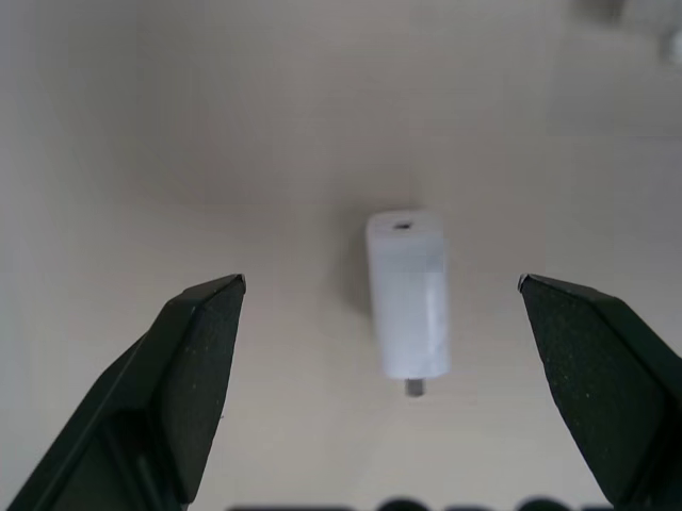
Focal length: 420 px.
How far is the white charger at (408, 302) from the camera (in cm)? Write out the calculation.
Actual size ~ 2.4 cm
Opposite edges: (372, 305), (448, 299)
Size in the image = sqrt((448 - 372)**2 + (305 - 299)**2) = 76 px
Distance = focal length * actual size / size in the image = 420 * 2.4 / 76 = 13.3 cm
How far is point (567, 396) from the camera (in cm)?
8.3
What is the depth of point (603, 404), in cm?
7.1
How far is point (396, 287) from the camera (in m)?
0.13
